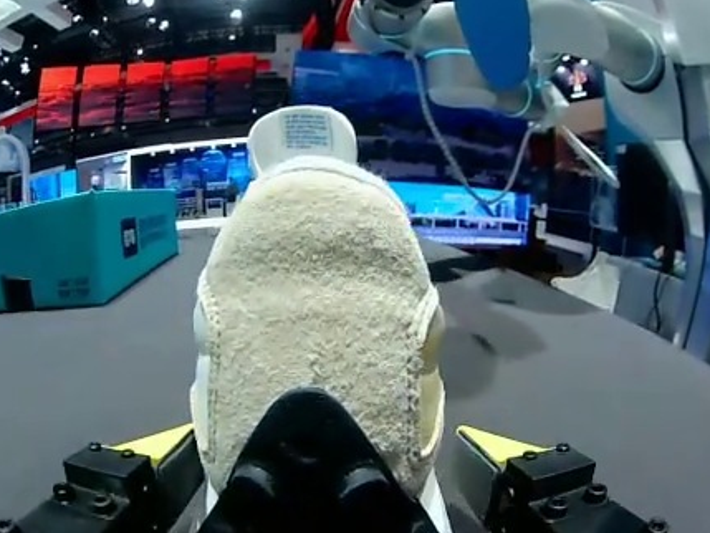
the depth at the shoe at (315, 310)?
6 centimetres, roughly.

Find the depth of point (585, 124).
376 centimetres or so.

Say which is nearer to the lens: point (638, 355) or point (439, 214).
The closer one is point (638, 355).

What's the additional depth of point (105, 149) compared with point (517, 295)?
Roughly 382 centimetres.

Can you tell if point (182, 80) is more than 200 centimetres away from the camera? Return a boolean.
True

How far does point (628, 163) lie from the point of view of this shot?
Approximately 96 centimetres.

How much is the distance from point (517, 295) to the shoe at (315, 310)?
My estimate is 40 centimetres.

